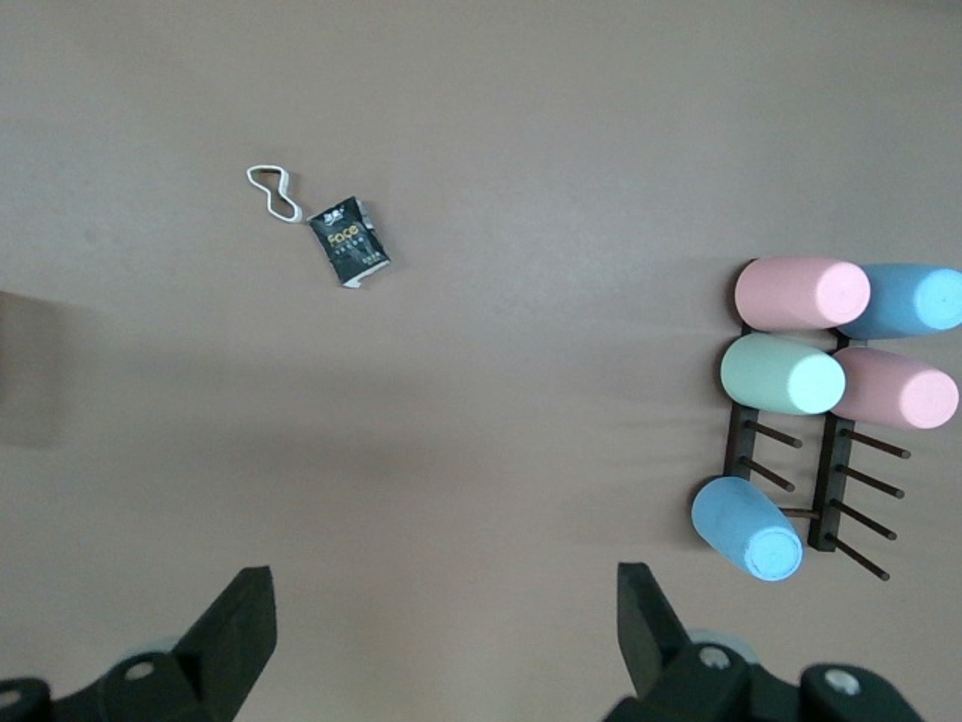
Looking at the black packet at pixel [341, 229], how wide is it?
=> 52 mm.
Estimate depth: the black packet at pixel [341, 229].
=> 573 mm.
